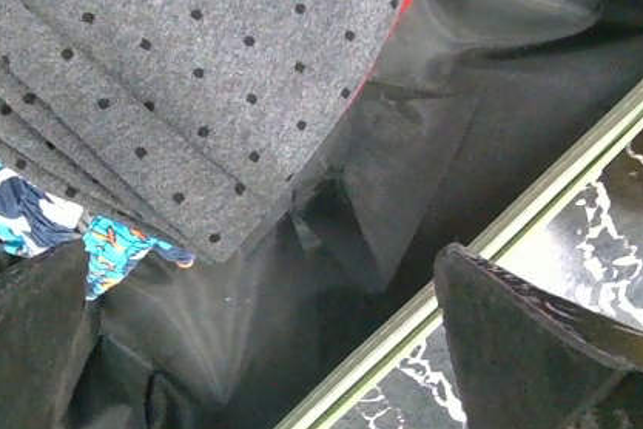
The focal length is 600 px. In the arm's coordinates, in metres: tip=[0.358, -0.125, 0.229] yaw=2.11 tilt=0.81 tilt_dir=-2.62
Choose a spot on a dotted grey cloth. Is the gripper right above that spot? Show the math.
Dotted grey cloth: at (173, 3)
Spot straight below the gripper: (257, 217)
Error right in the image ≈ -0.032 m
Error up in the image ≈ 0.079 m
Image right, in the arm's axes = (cos(yaw), sin(yaw)) = (cos(2.11), sin(2.11)) = (-0.513, 0.858)
Image up, in the arm's axes = (-sin(yaw), cos(yaw)) = (-0.858, -0.513)
Move = error right × image right + error up × image up = -0.032 × (-0.513, 0.858) + 0.079 × (-0.858, -0.513) = (-0.051, -0.068) m
Goal = tip + move = (0.358, -0.125) + (-0.051, -0.068) = (0.307, -0.193) m
Length of the move = √((-0.051)² + (-0.068)²) = 0.085 m
Lined up (within 0.02 m)? 0.085 ≥ 0.02, so no
